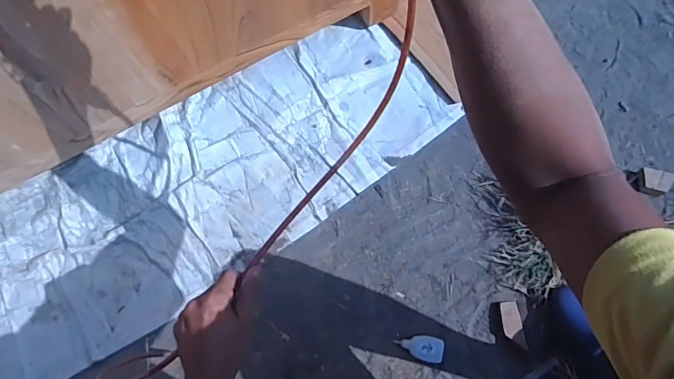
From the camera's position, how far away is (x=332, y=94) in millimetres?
1049

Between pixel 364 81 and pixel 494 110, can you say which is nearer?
pixel 494 110

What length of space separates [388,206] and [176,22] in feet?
1.708

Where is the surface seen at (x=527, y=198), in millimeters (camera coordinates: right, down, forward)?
(158, 8, 377)

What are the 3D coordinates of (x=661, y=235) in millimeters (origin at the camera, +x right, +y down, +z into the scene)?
(204, 29, 284)

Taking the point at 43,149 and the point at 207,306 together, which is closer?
the point at 207,306

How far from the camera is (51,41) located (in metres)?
0.695

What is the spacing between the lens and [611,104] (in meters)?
1.011

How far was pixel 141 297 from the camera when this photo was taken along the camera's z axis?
0.923 metres

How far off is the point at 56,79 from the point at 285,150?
1.393 ft

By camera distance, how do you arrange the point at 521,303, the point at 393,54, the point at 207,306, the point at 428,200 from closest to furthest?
the point at 207,306 → the point at 521,303 → the point at 428,200 → the point at 393,54

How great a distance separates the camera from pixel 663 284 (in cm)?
26.2

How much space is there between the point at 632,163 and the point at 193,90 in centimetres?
92.8

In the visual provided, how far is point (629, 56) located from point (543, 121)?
36.24 inches

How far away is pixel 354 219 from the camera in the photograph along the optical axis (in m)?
0.956

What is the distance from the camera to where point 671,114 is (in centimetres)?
98.8

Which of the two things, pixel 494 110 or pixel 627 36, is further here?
pixel 627 36

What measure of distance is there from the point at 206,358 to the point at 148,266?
0.481 metres

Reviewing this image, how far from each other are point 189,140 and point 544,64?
835mm

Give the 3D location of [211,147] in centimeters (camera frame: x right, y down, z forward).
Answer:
(-26.9, -9.1, 101.8)

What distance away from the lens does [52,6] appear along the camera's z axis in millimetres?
655

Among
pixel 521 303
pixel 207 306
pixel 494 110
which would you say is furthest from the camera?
pixel 521 303

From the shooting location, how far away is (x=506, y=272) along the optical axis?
0.885 meters
